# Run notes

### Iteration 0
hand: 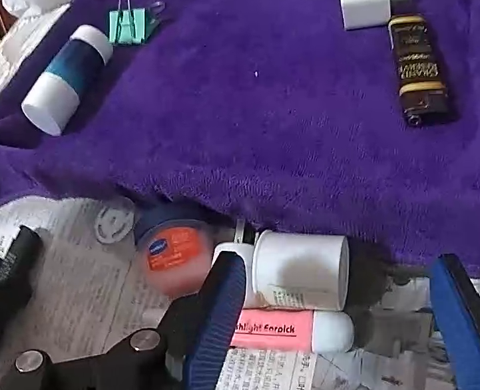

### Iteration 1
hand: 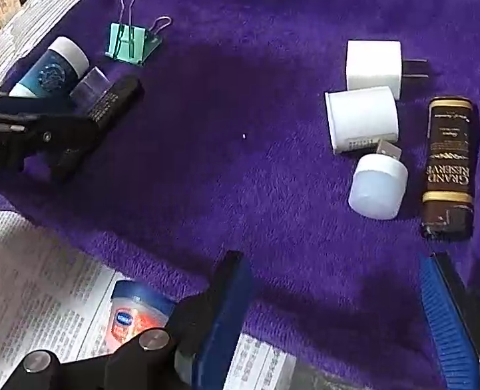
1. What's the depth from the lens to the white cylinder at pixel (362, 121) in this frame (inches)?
6.9 inches.
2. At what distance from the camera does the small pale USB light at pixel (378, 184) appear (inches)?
6.4 inches.
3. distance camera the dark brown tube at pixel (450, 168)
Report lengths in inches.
6.5 inches.
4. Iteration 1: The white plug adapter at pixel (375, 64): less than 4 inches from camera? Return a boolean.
False
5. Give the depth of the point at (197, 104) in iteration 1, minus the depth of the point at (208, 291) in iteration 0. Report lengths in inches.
5.5 inches.
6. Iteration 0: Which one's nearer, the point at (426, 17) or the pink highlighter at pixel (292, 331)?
The pink highlighter at pixel (292, 331).
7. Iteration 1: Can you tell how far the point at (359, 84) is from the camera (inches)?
7.8 inches.
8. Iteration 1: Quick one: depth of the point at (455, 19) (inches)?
7.7 inches.
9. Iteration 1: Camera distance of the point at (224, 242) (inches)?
7.6 inches.
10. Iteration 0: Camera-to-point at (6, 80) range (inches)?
14.6 inches.
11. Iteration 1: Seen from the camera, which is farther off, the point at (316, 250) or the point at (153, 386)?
The point at (316, 250).
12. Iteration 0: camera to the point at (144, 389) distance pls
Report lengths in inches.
2.9 inches.
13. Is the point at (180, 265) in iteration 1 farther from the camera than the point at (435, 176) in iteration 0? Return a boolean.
True
